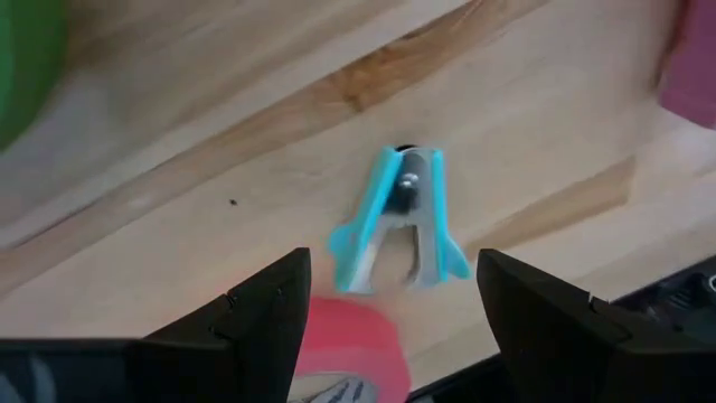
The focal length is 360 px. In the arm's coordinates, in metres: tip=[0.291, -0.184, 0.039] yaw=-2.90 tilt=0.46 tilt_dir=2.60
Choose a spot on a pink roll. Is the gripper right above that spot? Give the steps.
Pink roll: at (351, 345)
Spot straight below the gripper: (351, 191)
Gap right in the picture ≈ -0.009 m
Gap up in the picture ≈ -0.064 m
Picture right, in the arm's axes = (cos(yaw), sin(yaw)) = (cos(-2.90), sin(-2.90)) = (-0.971, -0.239)
Picture up, in the arm's axes = (-sin(yaw), cos(yaw)) = (0.239, -0.971)
Move = gap right * picture right + gap up * picture up = -0.009 * (-0.971, -0.239) + (-0.064) * (0.239, -0.971) = (-0.007, 0.064) m
Goal = tip + move = (0.291, -0.184) + (-0.007, 0.064) = (0.284, -0.120) m
Length of the move = sqrt((-0.007)^2 + 0.064^2) = 0.064 m
Lined up (within 0.02 m)? 0.064 >= 0.02, so no
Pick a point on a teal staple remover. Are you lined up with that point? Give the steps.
Teal staple remover: at (404, 199)
Spot straight below the gripper: (351, 191)
Gap right in the picture ≈ 0.017 m
Gap up in the picture ≈ 0.000 m
Picture right, in the arm's axes = (cos(yaw), sin(yaw)) = (cos(-2.90), sin(-2.90)) = (-0.971, -0.239)
Picture up, in the arm's axes = (-sin(yaw), cos(yaw)) = (0.239, -0.971)
Move = gap right * picture right + gap up * picture up = 0.017 * (-0.971, -0.239) + 0.000 * (0.239, -0.971) = (-0.017, -0.004) m
Goal = tip + move = (0.291, -0.184) + (-0.017, -0.004) = (0.274, -0.188) m
Length of the move = sqrt((-0.017)^2 + (-0.004)^2) = 0.017 m
Lined up (within 0.02 m)? 0.017 < 0.02, so yes
